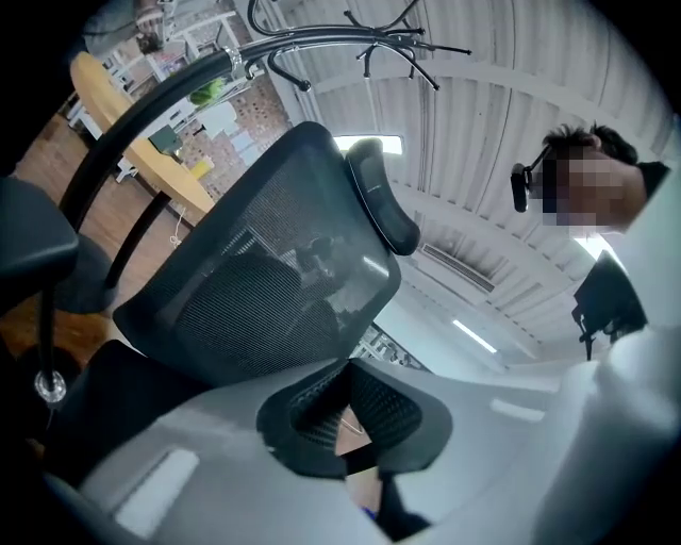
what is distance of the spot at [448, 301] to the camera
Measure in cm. That's 327.5 cm.
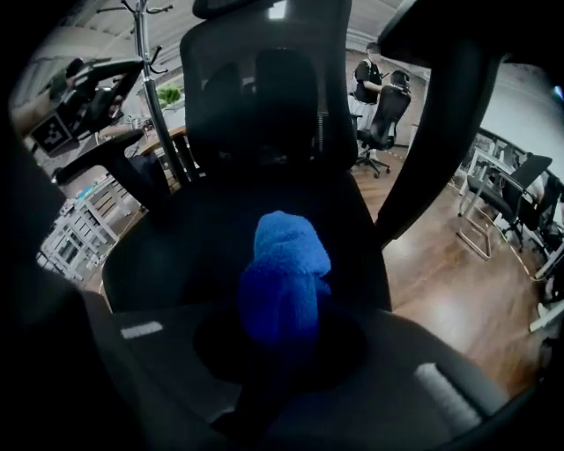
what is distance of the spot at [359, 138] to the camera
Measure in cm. That's 132.0 cm.
